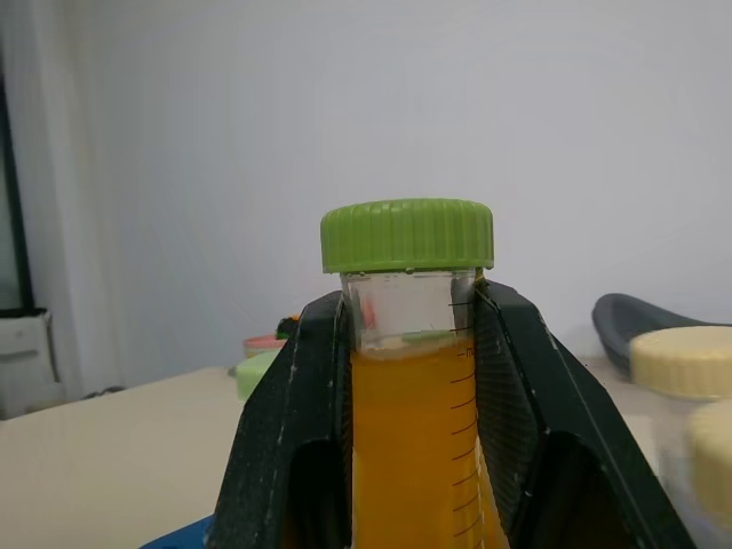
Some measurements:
Query: The green cap seen at (410,233): how long?
(a) 10.5 cm
(b) 1.7 cm
(c) 3.2 cm
(d) 5.8 cm
Result: c
Query: How wide should I open the fingers to get around the green cap seen at (410,233) (centimetres)?
Result: 1.2 cm
